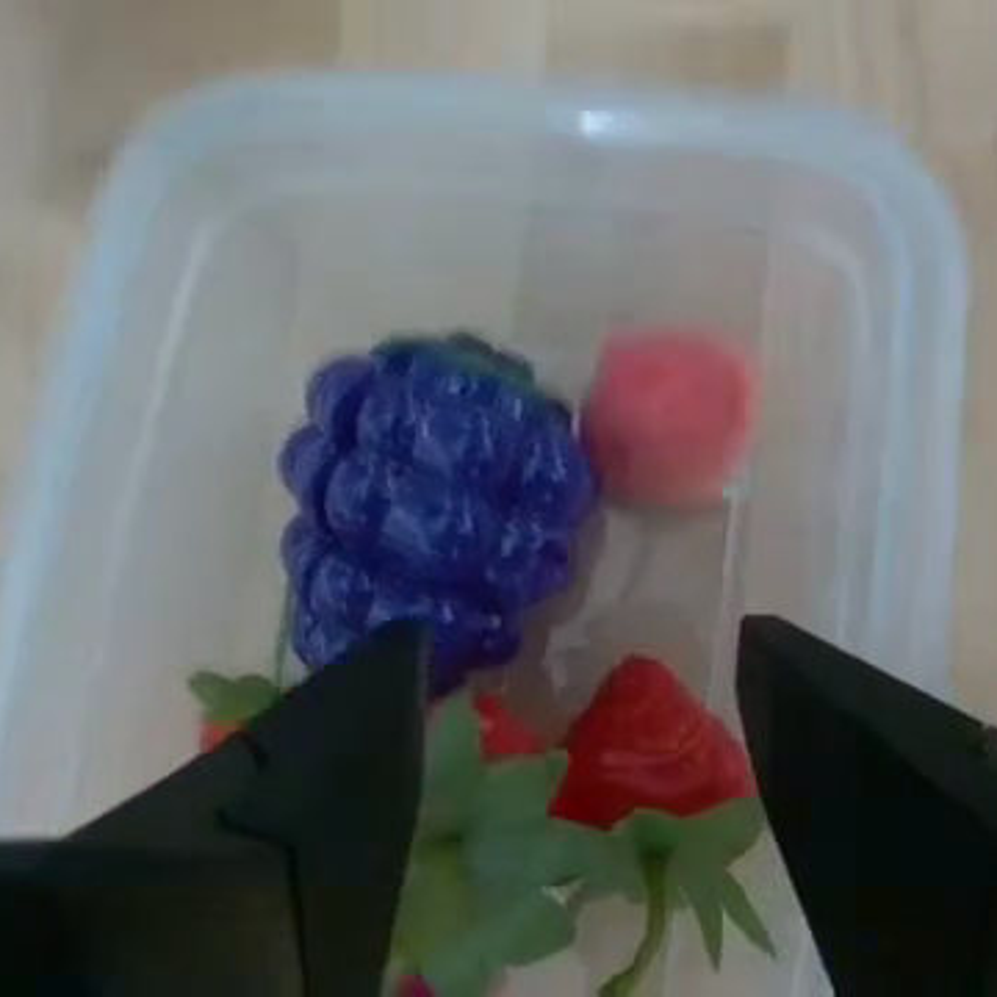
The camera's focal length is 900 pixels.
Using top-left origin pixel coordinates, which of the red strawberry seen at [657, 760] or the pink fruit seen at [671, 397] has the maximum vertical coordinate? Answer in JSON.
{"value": "the red strawberry"}

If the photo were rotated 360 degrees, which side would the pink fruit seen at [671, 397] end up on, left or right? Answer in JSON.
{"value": "right"}

